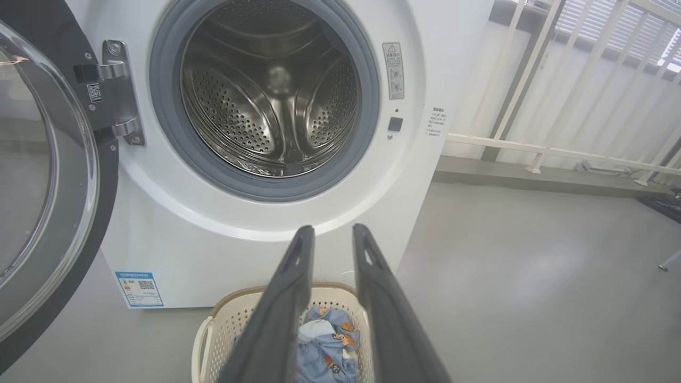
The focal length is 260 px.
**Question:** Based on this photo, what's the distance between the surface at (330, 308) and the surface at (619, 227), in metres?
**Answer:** 1.482 m

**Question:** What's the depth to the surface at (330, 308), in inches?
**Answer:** 20.8 in

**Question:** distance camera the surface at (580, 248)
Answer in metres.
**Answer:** 0.988 m

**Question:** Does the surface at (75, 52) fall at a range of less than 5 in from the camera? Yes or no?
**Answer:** no

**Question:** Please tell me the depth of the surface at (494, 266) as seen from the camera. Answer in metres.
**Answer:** 0.837 m

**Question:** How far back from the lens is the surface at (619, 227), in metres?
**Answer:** 1.176 m

